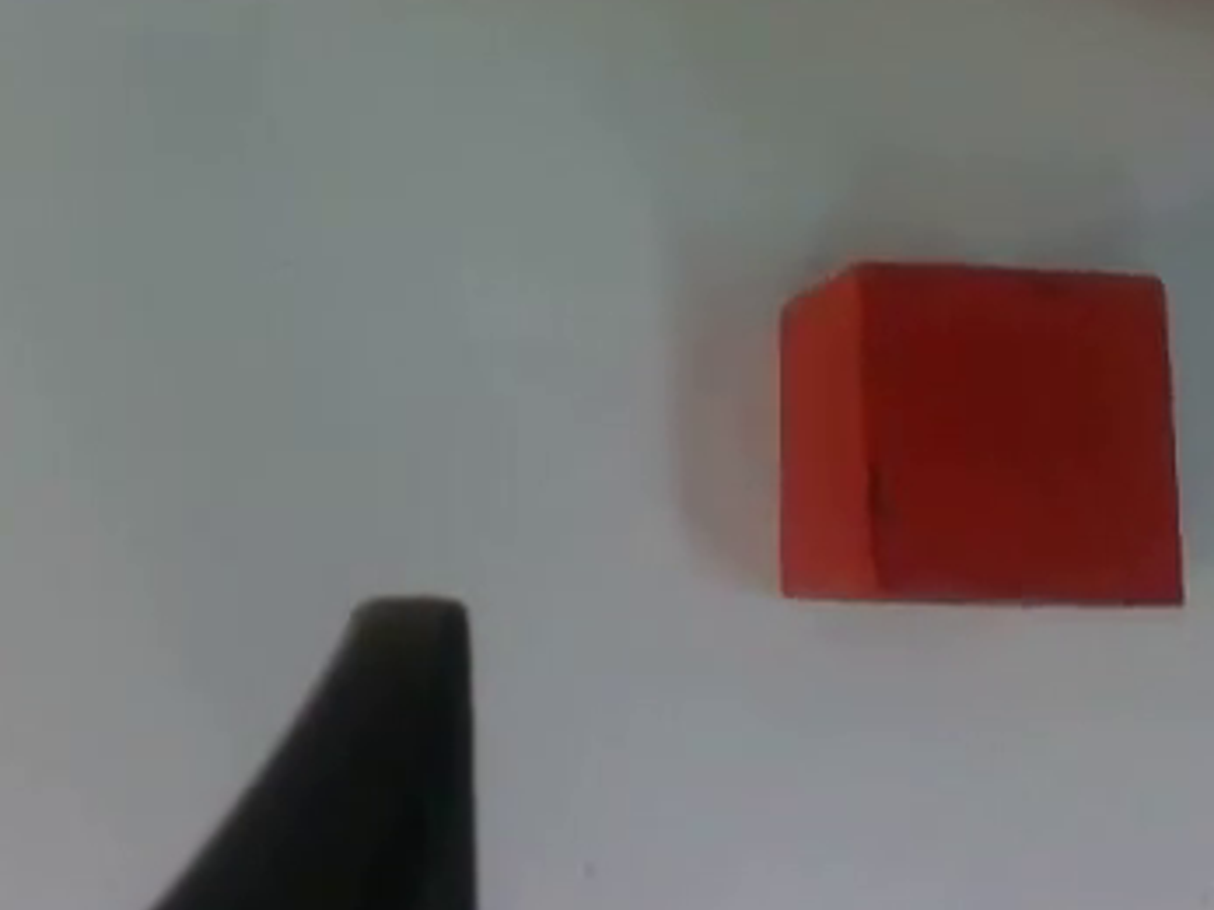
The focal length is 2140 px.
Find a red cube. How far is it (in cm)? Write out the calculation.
Position in the image: (981, 449)
Endpoints: (785, 435), (1170, 435)
Span in pixels = 1170 - 785 = 385 px
True span ≈ 6.0 cm
Depth = focal length · true span / span in pixels = 2140 · 6.0 / 385 = 33.4 cm
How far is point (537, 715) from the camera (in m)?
0.343
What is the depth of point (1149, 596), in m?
0.311
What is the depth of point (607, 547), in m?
0.351
